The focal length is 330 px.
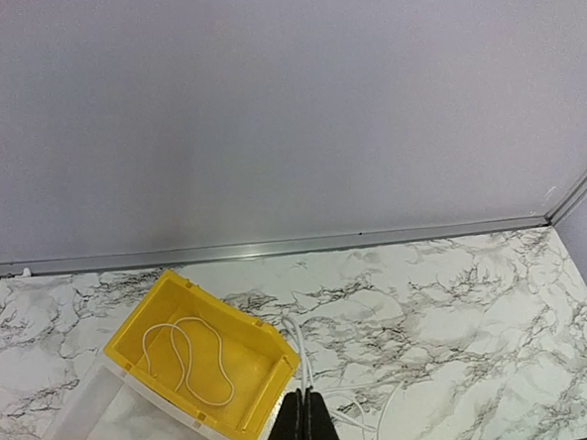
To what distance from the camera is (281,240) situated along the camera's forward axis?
0.503m

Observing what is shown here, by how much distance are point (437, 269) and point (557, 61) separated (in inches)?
14.43

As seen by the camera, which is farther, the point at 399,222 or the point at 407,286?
the point at 399,222

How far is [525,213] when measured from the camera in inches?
24.61

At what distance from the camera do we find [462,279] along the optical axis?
0.498 metres

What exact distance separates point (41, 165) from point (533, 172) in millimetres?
750

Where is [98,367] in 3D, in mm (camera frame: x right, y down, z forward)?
(-198, 146, 276)

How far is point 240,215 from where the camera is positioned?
441 mm

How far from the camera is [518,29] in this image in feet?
0.893

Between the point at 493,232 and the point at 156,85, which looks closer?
the point at 156,85

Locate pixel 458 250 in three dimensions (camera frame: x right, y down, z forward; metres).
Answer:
(0.289, 0.051, 0.537)

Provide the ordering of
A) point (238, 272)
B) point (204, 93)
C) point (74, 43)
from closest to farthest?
1. point (74, 43)
2. point (204, 93)
3. point (238, 272)

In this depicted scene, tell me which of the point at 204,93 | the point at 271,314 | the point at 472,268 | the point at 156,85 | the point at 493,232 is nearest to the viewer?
the point at 156,85

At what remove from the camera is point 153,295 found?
0.337 metres

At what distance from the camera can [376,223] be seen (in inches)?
20.66

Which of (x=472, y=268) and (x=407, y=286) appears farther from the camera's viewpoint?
(x=472, y=268)

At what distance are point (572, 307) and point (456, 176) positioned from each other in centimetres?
38.8

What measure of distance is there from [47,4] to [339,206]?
1.377 feet

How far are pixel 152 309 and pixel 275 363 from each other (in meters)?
0.159

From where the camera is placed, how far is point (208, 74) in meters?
0.274

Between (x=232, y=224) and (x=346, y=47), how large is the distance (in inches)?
10.82

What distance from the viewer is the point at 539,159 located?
475mm

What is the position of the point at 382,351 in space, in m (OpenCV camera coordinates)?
(0.118, 0.174, 0.410)
